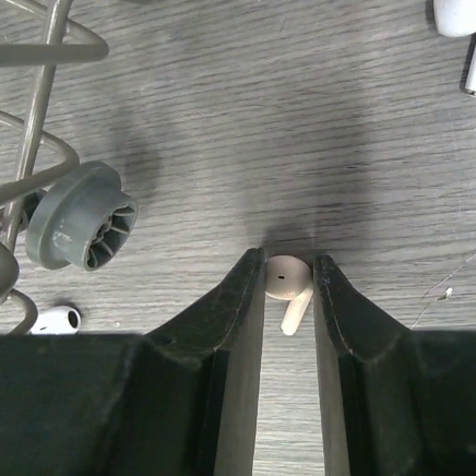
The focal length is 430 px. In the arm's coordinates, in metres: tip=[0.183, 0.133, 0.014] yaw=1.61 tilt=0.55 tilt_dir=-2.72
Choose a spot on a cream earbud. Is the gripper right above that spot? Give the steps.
Cream earbud: at (58, 320)
Where the gripper would land: (288, 265)
Offset right in the image ≈ -0.097 m
Offset up in the image ≈ -0.035 m
Image right, in the arm's axes = (cos(yaw), sin(yaw)) = (cos(1.61), sin(1.61)) = (-0.039, 0.999)
Image up, in the arm's axes = (-sin(yaw), cos(yaw)) = (-0.999, -0.039)
Move = offset right × image right + offset up × image up = -0.097 × (-0.039, 0.999) + (-0.035) × (-0.999, -0.039) = (0.039, -0.096) m
Goal = tip + move = (0.183, 0.133) + (0.039, -0.096) = (0.222, 0.037) m
Length of the move = √(0.039² + (-0.096)²) = 0.104 m
Lined up (within 0.02 m)? 0.104 ≥ 0.02, so no
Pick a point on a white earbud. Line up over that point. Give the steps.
White earbud: at (473, 1)
Where the gripper would land: (288, 265)
Offset right in the image ≈ 0.048 m
Offset up in the image ≈ 0.081 m
Image right, in the arm's axes = (cos(yaw), sin(yaw)) = (cos(1.61), sin(1.61)) = (-0.039, 0.999)
Image up, in the arm's axes = (-sin(yaw), cos(yaw)) = (-0.999, -0.039)
Move = offset right × image right + offset up × image up = 0.048 × (-0.039, 0.999) + 0.081 × (-0.999, -0.039) = (-0.083, 0.045) m
Goal = tip + move = (0.183, 0.133) + (-0.083, 0.045) = (0.100, 0.178) m
Length of the move = √((-0.083)² + 0.045²) = 0.094 m
Lined up to begin with (within 0.02 m)? 0.094 ≥ 0.02, so no
